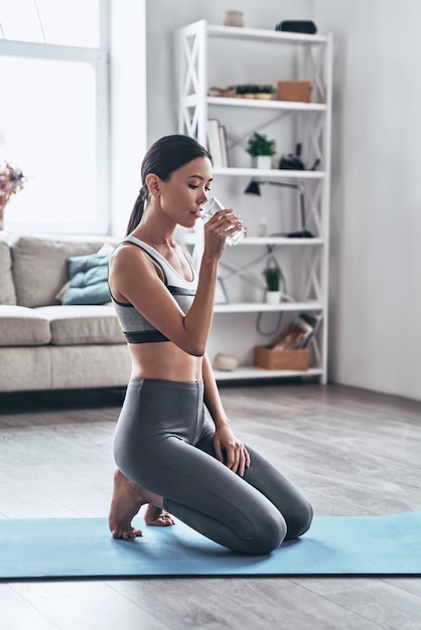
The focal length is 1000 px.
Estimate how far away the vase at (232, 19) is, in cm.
570.7
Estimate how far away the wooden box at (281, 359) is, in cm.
584.0
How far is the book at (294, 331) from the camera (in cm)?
593.8
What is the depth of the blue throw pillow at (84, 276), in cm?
527.0
